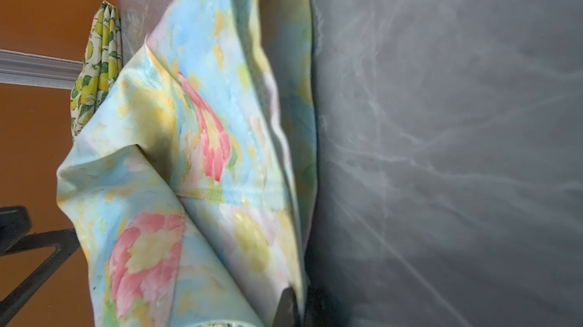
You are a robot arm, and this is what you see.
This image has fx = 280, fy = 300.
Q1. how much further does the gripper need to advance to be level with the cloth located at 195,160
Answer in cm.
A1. 6.1 cm.

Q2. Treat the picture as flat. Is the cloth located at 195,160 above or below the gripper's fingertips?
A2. Above.

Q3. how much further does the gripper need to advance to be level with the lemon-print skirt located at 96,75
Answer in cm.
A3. 28.4 cm.

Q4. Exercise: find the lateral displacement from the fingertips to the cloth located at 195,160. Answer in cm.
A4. Left by 5.3 cm.

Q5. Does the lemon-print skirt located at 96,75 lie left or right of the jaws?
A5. Left.

